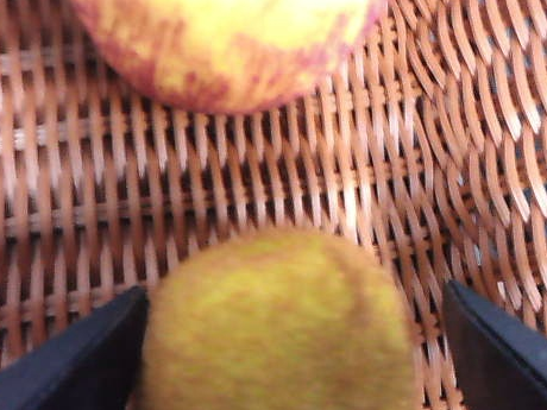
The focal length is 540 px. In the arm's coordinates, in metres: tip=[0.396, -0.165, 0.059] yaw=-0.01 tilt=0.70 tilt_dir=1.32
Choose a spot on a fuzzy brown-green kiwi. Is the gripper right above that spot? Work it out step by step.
Fuzzy brown-green kiwi: at (277, 348)
Spot straight below the gripper: (301, 299)
Gap right in the picture ≈ -0.011 m
Gap up in the picture ≈ -0.011 m
Picture right, in the arm's axes = (cos(yaw), sin(yaw)) = (cos(-0.01), sin(-0.01)) = (1.000, -0.010)
Picture up, in the arm's axes = (-sin(yaw), cos(yaw)) = (0.010, 1.000)
Move = gap right × picture right + gap up × picture up = -0.011 × (1.000, -0.010) + (-0.011) × (0.010, 1.000) = (-0.011, -0.011) m
New position = tip + move = (0.396, -0.165) + (-0.011, -0.011) = (0.385, -0.176) m
Length of the move = √((-0.011)² + (-0.011)²) = 0.016 m
Lined up (within 0.02 m)? 0.016 < 0.02, so yes
